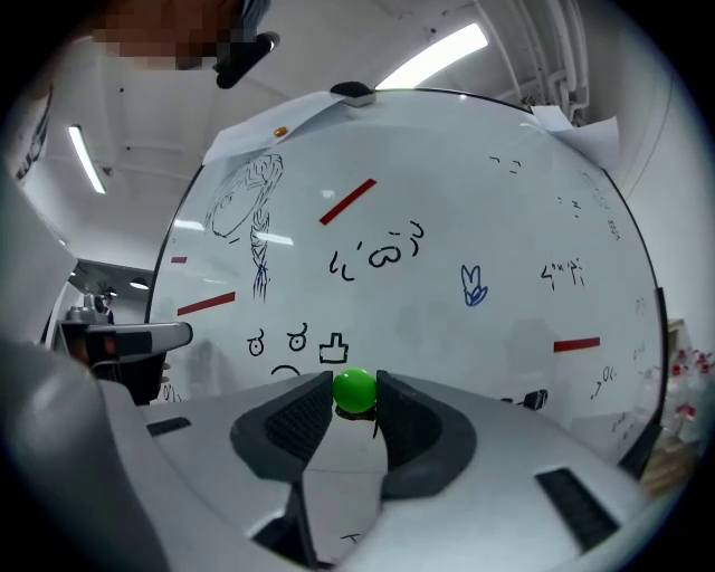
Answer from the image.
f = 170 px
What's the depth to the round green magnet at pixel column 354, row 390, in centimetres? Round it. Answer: 10 centimetres
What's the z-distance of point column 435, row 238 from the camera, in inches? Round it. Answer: 6 inches
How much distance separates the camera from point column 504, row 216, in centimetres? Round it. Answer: 14 centimetres
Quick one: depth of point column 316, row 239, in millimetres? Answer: 164 millimetres
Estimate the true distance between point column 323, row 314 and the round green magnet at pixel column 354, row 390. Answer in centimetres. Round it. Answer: 7 centimetres
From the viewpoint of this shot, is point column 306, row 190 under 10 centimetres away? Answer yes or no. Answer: no
